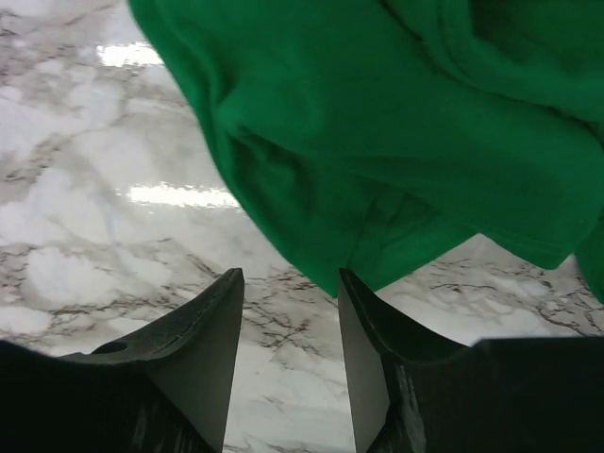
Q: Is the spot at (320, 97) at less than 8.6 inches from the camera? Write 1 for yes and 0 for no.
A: 1
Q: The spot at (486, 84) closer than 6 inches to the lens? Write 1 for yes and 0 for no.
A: 1
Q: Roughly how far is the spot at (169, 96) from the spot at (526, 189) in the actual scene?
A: 6.0 inches
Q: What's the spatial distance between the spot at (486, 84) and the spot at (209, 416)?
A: 4.1 inches
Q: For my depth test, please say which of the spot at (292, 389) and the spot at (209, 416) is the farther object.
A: the spot at (292, 389)
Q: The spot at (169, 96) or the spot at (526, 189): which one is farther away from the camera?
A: the spot at (169, 96)
